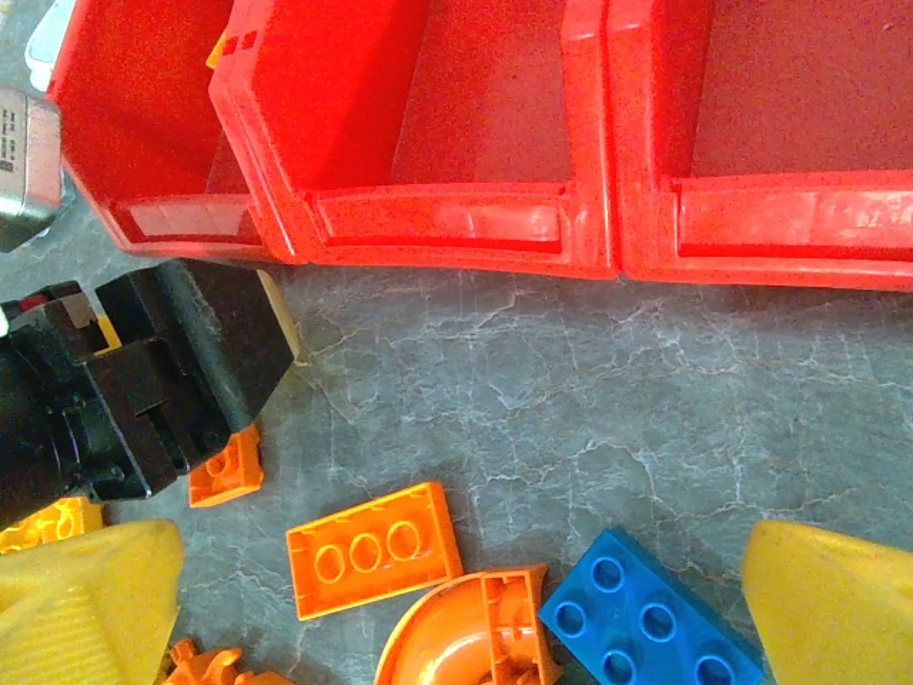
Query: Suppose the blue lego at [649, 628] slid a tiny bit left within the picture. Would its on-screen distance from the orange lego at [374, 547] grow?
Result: no
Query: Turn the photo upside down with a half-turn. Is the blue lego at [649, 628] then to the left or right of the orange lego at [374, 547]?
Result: left
